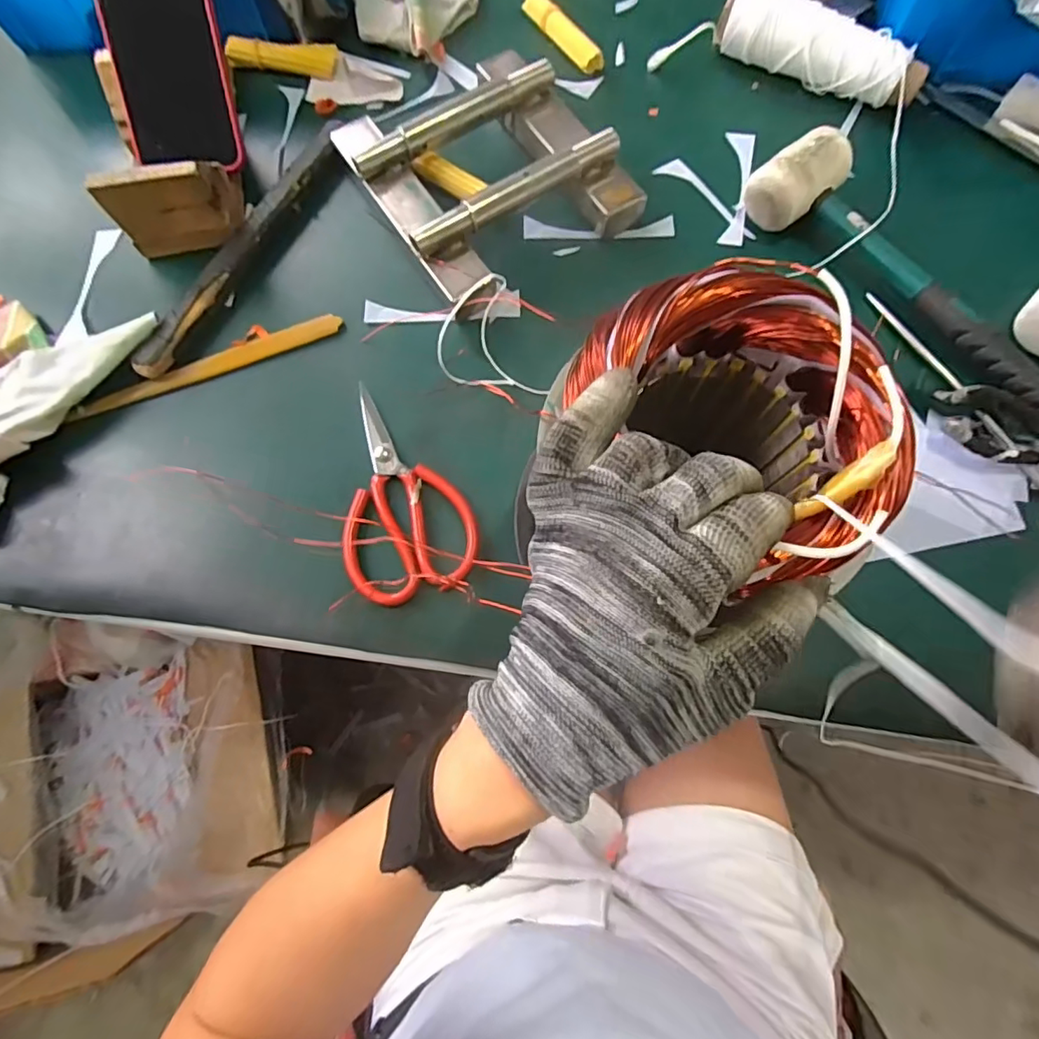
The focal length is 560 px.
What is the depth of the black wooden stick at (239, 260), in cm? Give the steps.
Edge pixels: (339, 125), (135, 374)
Real span ≈ 25.4 cm
Apparent span = √((339 − 135)² + (374 − 125)²) = 322 px
Depth = focal length × real span / apparent span = 560 × 25.4 / 322 = 44.2 cm
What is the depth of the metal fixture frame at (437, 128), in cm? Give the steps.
Edge pixels: (397, 232), (615, 131)
Real span ≈ 19.3 cm
Apparent span = √((615 − 397)² + (232 − 131)²) = 240 px
Depth = focal length × real span / apparent span = 560 × 19.3 / 240 = 45.0 cm
